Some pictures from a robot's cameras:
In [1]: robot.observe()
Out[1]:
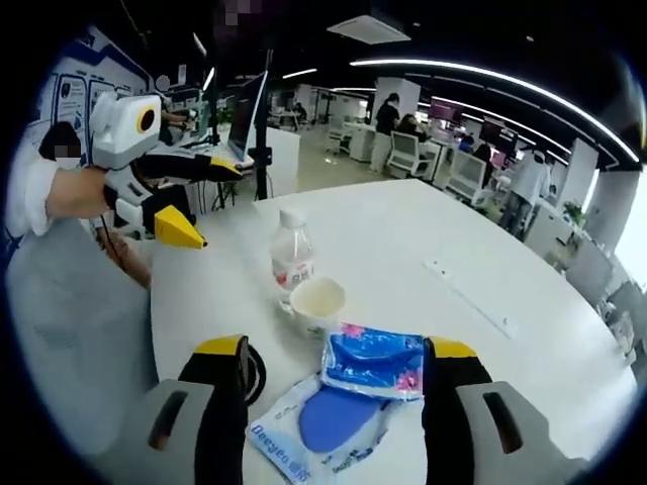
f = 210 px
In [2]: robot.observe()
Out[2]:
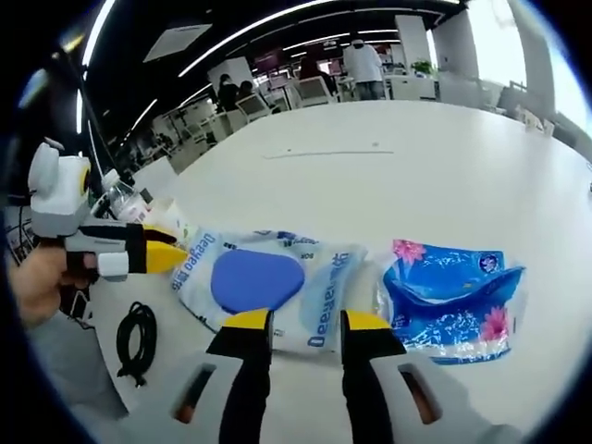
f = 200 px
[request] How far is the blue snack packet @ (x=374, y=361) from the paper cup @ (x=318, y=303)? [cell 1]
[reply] ~0.3 feet
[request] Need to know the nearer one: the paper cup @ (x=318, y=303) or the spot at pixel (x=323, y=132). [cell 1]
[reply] It looks like the paper cup @ (x=318, y=303) is nearer.
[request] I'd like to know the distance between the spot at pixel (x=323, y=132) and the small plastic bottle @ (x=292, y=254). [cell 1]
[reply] Close to 18.1 feet.
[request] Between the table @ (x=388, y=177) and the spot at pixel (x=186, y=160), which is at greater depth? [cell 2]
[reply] My answer is the spot at pixel (x=186, y=160).
